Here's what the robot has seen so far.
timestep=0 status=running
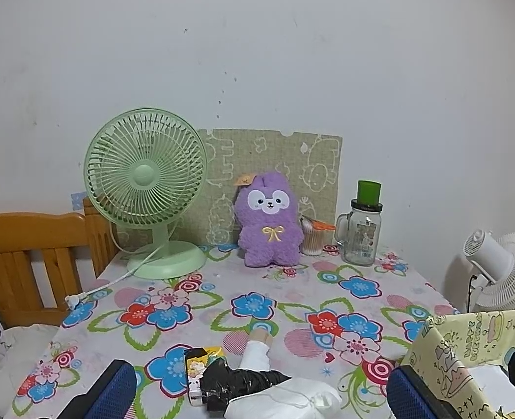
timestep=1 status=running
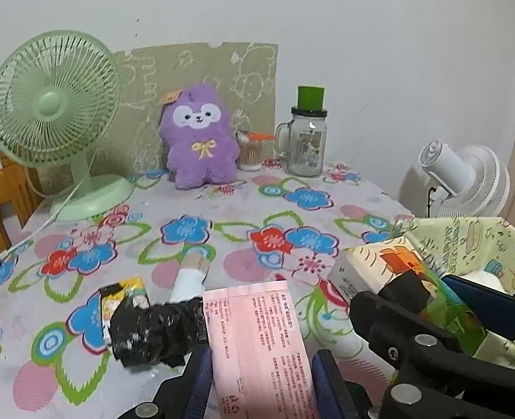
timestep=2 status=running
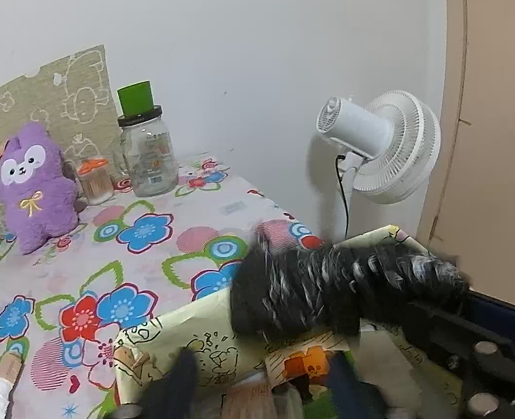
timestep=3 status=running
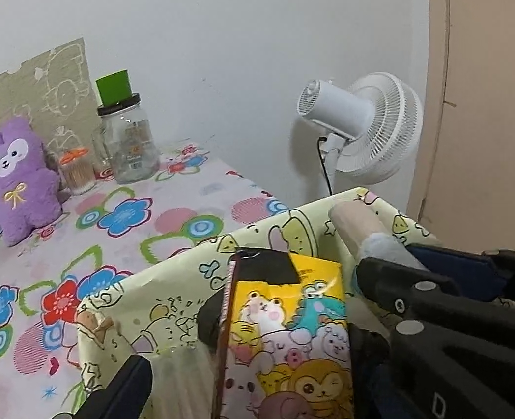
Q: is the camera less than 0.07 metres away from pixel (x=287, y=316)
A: No.
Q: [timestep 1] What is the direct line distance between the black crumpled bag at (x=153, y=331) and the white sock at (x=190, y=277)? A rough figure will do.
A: 0.10 metres.
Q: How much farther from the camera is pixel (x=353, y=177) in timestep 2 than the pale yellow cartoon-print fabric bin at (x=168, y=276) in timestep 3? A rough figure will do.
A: 0.55 metres.
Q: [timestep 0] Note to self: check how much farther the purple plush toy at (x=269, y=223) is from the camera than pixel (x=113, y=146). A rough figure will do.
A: 0.17 metres.
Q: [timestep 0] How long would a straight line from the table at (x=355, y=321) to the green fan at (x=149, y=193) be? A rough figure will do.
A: 0.40 metres.
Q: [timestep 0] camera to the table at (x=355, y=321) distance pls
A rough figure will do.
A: 0.44 metres.
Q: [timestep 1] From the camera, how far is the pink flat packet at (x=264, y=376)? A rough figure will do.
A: 0.10 metres.
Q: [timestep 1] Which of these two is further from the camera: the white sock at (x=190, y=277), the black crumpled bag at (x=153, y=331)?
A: The white sock.
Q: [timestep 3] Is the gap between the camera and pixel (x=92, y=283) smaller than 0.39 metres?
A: Yes.
